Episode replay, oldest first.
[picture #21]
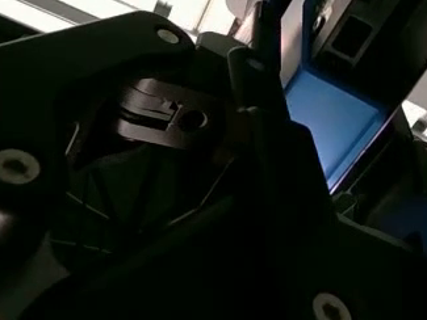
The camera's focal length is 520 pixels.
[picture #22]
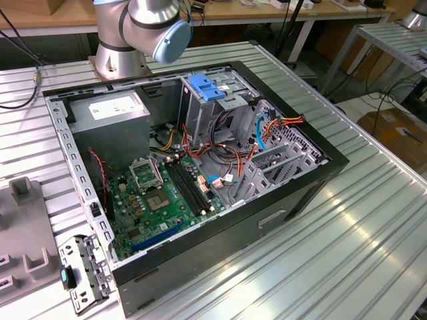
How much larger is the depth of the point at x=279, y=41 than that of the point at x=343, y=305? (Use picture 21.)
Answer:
Close to 6.1 cm.
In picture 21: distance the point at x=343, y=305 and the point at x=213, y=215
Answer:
Approximately 2.5 cm.
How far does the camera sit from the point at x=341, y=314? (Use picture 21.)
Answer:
Roughly 6.8 cm from the viewpoint.
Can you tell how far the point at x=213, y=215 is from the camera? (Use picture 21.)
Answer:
The camera is 8.4 cm from the point at x=213, y=215.
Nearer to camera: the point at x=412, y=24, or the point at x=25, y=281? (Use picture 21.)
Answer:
The point at x=25, y=281 is nearer.
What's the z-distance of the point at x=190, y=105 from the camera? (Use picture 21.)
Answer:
11.0 cm from the camera.
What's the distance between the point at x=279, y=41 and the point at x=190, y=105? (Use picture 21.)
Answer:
My estimate is 3.5 cm.
